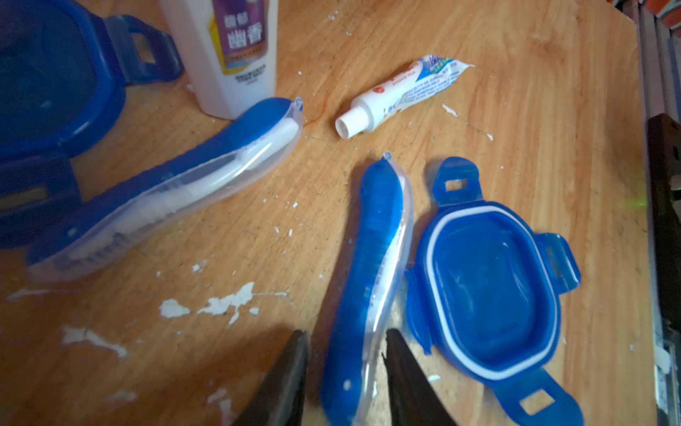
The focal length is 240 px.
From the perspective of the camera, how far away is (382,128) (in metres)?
0.139

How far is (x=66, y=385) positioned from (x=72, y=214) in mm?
51

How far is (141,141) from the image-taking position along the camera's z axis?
0.101 m

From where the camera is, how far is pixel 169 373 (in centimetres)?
8.3

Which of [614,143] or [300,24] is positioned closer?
[300,24]

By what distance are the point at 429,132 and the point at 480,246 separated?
6.9 centimetres

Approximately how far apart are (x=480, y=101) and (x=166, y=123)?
19.1 cm

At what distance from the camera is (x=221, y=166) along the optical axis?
0.305ft

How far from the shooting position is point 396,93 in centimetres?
12.3

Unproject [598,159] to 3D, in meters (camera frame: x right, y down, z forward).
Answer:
(0.202, -0.035, 0.190)

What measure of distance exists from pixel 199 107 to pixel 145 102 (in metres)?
0.021

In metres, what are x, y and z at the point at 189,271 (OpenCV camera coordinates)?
(-0.060, 0.024, 0.093)

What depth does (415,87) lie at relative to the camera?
13.1 cm

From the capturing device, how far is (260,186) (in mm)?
110

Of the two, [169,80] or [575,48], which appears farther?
[575,48]

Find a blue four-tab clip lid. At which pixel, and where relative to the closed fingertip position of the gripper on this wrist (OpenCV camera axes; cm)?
[487,292], offset (7.4, -0.9, 2.9)

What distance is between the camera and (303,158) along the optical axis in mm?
120

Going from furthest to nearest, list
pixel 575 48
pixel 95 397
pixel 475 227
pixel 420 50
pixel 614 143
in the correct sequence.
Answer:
1. pixel 575 48
2. pixel 614 143
3. pixel 420 50
4. pixel 475 227
5. pixel 95 397
